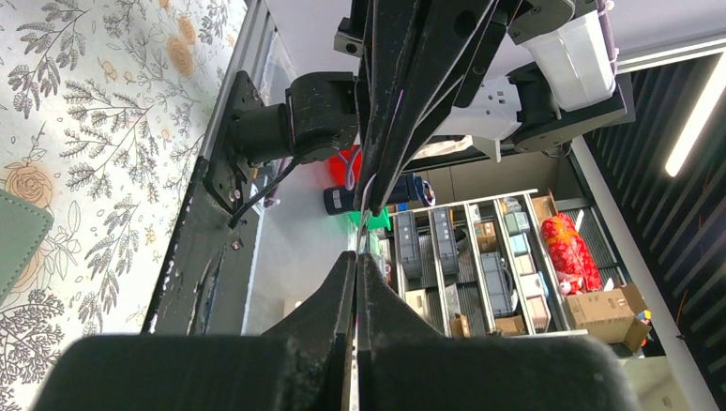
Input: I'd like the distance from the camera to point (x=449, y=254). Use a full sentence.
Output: Point (x=449, y=254) sits 167.3 inches from the camera.
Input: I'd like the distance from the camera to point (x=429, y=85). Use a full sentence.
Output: Point (x=429, y=85) sits 6.0 inches from the camera.
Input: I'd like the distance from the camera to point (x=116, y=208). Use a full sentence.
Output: Point (x=116, y=208) sits 11.3 inches from the camera.
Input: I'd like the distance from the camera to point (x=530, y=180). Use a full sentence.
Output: Point (x=530, y=180) sits 173.7 inches from the camera.
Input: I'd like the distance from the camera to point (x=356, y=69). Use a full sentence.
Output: Point (x=356, y=69) sits 29.6 inches from the camera.
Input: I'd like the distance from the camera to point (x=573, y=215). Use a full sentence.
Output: Point (x=573, y=215) sits 164.5 inches from the camera.
